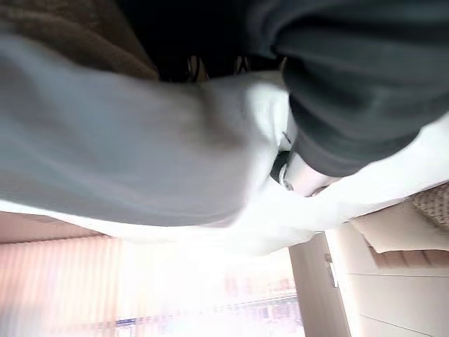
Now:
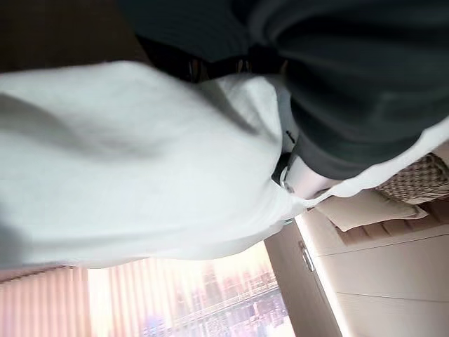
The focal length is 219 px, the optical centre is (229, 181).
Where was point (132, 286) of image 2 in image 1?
[157, 265]
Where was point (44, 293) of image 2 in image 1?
[82, 256]
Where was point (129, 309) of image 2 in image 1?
[152, 286]
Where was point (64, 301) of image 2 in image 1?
[98, 266]
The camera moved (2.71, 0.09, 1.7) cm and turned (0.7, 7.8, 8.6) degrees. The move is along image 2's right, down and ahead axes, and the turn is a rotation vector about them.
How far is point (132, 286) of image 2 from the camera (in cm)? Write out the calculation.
In image 1: (157, 265)
Lens distortion: small
With the camera's turn undone = (157, 265) rotated by (-0.7, -7.8, -8.6) degrees = (137, 285)
Disparity in x = 137 - 132 = 5 px, too small to triangulate
Depth by eye ≈ 152.4 cm
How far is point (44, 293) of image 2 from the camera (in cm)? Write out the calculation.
In image 1: (82, 256)
Lens distortion: small
With the camera's turn undone = (82, 256) rotated by (-0.7, -7.8, -8.6) degrees = (49, 293)
Disparity in x = 49 - 44 = 5 px, too small to triangulate
Depth by eye ≈ 144.7 cm
